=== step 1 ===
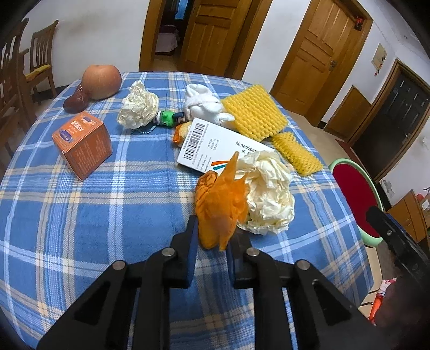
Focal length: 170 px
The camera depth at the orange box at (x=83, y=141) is 11.0 cm.
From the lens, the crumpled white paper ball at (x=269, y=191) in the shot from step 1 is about 11.7 cm away.
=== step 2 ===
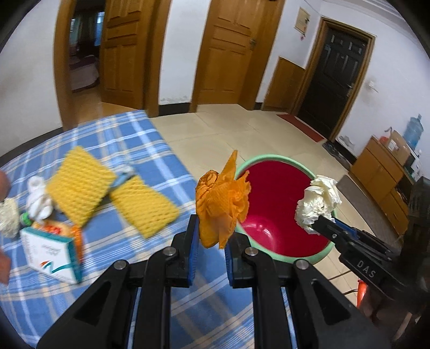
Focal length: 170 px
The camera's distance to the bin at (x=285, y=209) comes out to 43.2 cm.
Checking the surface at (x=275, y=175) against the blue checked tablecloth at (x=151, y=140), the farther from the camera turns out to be the surface at (x=275, y=175).
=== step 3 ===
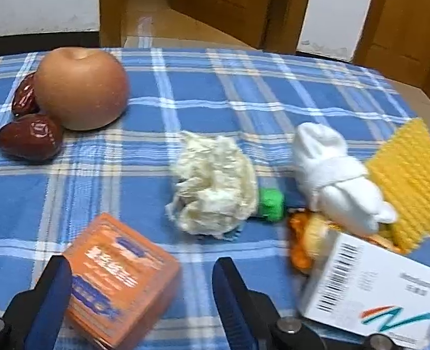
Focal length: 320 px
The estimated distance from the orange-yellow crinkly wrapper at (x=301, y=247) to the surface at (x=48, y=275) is 14.3 cm.
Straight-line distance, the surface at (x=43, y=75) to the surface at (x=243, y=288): 20.1 cm.
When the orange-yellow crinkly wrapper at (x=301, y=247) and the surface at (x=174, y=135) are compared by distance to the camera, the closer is the orange-yellow crinkly wrapper at (x=301, y=247).
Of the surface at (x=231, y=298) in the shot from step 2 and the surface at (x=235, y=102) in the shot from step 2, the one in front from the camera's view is the surface at (x=231, y=298) in the shot from step 2.
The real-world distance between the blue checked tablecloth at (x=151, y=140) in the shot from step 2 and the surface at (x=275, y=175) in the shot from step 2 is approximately 29.4 cm.
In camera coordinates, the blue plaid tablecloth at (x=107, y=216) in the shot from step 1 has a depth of 11.9 cm.
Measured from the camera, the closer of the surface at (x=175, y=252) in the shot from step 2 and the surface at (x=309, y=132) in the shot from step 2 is the surface at (x=175, y=252) in the shot from step 2.
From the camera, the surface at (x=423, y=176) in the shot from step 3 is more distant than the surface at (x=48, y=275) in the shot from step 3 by 12.0 cm.
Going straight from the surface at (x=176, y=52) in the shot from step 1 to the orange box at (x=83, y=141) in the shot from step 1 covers 347.5 cm.
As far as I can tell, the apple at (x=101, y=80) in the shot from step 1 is 18.7 cm from the camera.
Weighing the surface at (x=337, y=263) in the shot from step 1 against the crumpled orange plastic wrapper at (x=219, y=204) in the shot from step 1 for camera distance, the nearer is the crumpled orange plastic wrapper at (x=219, y=204) in the shot from step 1.
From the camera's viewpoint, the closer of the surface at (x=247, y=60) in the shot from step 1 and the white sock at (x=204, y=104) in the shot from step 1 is the white sock at (x=204, y=104) in the shot from step 1.
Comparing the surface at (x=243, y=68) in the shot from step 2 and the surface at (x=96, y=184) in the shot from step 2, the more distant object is the surface at (x=243, y=68) in the shot from step 2.
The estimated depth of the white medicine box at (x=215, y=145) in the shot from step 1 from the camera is 15.7 cm.
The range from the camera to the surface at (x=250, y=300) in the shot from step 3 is 9.3 cm.
